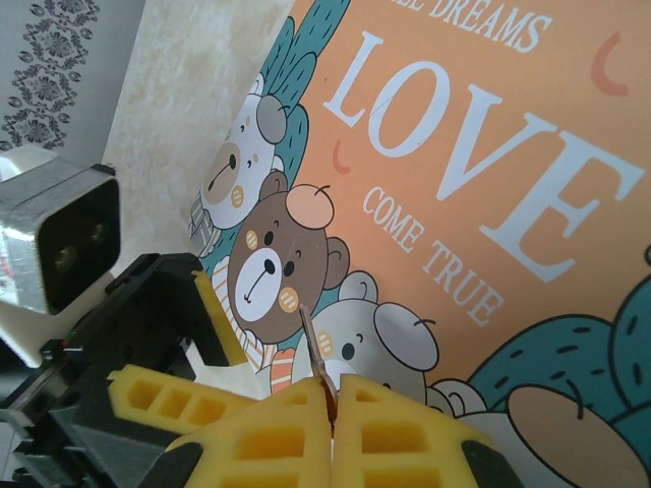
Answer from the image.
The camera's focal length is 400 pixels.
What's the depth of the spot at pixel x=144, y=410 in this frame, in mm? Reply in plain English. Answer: In camera coordinates, the spot at pixel x=144, y=410 has a depth of 129 mm.
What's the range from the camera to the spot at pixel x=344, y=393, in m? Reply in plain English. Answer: Relative to the camera, the spot at pixel x=344, y=393 sits at a depth of 0.08 m.
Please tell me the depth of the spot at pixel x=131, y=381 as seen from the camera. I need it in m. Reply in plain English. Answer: The range from the camera to the spot at pixel x=131, y=381 is 0.14 m.
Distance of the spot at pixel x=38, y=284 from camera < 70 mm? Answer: no
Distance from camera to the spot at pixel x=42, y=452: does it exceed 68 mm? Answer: yes
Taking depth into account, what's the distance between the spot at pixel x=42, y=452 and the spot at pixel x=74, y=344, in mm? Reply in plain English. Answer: Between the spot at pixel x=42, y=452 and the spot at pixel x=74, y=344, the distance is 38 mm.
